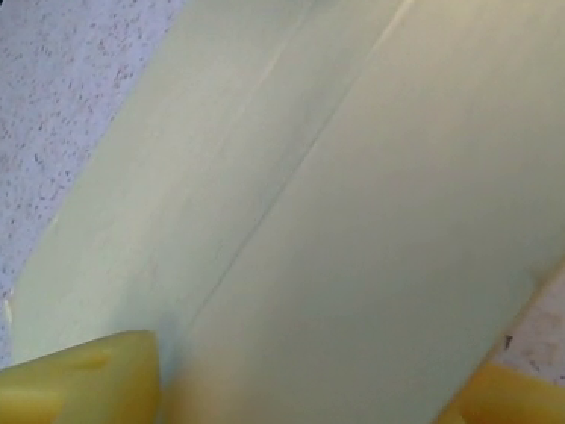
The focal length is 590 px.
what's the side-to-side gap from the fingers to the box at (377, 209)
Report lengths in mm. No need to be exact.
Right 15 millimeters

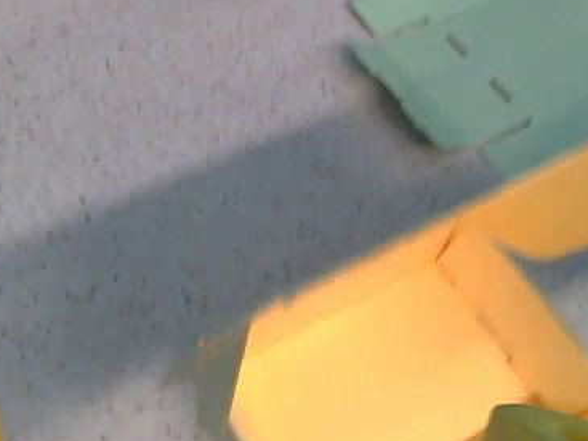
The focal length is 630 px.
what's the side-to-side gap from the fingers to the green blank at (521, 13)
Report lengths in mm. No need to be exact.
Right 200 millimeters

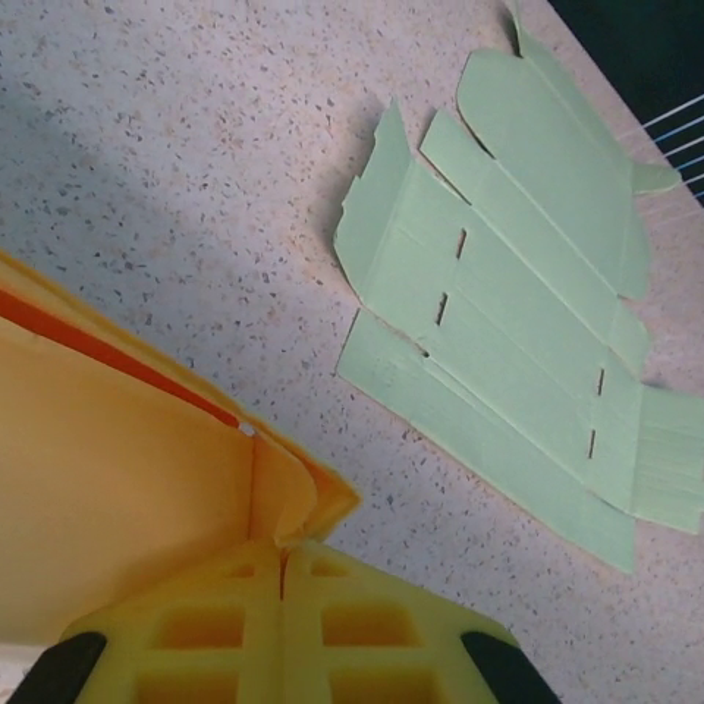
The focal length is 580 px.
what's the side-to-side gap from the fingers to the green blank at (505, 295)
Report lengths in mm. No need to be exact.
Right 130 millimeters

